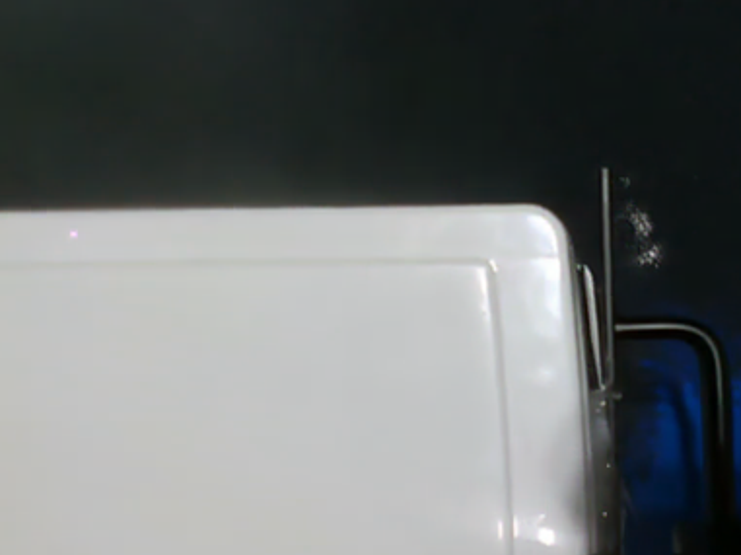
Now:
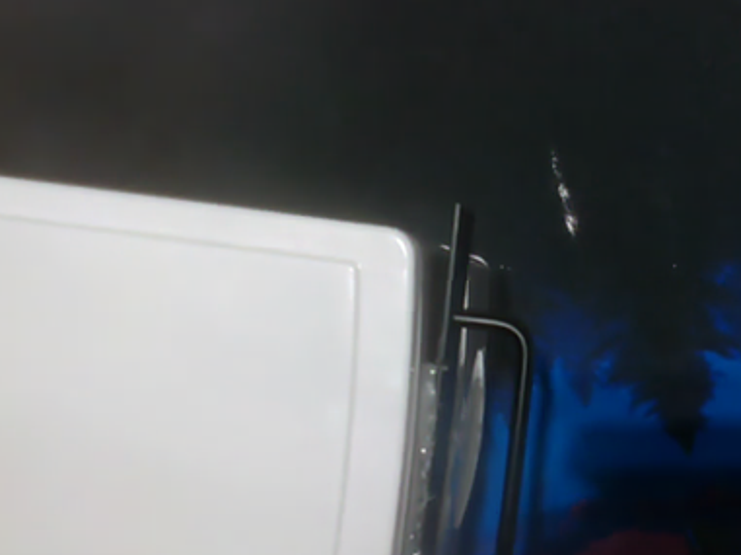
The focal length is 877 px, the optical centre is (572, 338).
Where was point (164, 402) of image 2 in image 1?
[243, 493]
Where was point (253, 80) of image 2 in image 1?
[292, 112]
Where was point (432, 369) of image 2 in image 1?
[599, 399]
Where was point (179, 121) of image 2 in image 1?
[214, 171]
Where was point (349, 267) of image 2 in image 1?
[479, 267]
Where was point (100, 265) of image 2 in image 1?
[134, 313]
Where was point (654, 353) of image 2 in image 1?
out of view
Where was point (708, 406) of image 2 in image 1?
out of view
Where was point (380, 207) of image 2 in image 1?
hidden
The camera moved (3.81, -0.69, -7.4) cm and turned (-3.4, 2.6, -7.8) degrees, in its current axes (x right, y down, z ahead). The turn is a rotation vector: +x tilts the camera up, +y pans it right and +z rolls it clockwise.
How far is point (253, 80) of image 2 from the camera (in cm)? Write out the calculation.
Match in image 1: (292, 112)
Lens distortion: small
Without the rotation = (292, 112) rotated by (3.4, -2.6, 7.8) degrees = (280, 12)
Disparity in y = 12 - 80 = -68 px
Pixels from centre = 12 - 338 = -326 px
Depth = (focal length * move down - pixels from centre * move ahead) / disparity = (877 * (-0.69) - (-326) * (-7.4)) / (-68) = (-605.13 - 2412.4) / (-68) = -3017.53 / (-68) = 44.4 cm
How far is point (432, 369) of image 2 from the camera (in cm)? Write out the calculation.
Match in image 1: (599, 399)
Lens distortion: small
Without the rotation = (599, 399) rotated by (3.4, -2.6, 7.8) degrees = (554, 347)
Disparity in x = 554 - 432 = 122 px
Pixels from centre = 554 - 572 = -18 px
Depth = (focal length * move right - pixels from centre * move ahead) / disparity = (877 * 3.81 - (-18) * (-7.4)) / 122 = (3341.37 - 133.2) / 122 = 3208.17 / 122 = 26.3 cm
